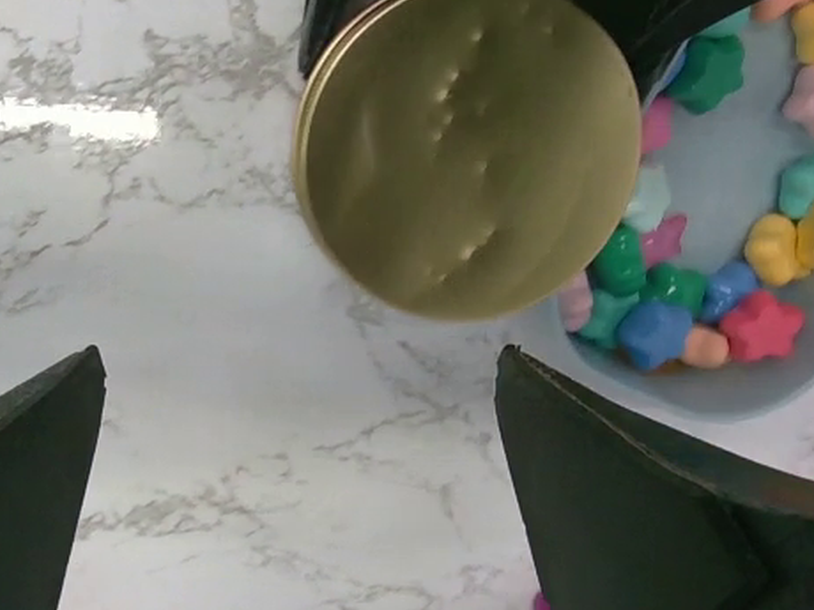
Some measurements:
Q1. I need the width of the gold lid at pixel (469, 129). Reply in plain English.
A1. Approximately 0.081 meters.

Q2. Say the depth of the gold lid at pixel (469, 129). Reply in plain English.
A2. I'd estimate 0.162 meters.

